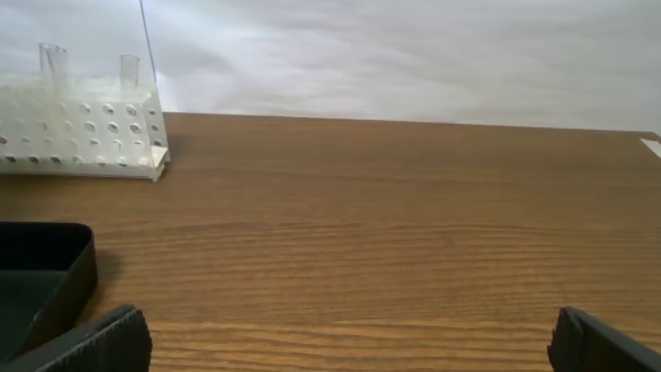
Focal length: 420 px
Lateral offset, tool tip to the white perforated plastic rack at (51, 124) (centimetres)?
Left: 31.4 cm.

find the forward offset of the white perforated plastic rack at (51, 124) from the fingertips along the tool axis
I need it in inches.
11.6 in.

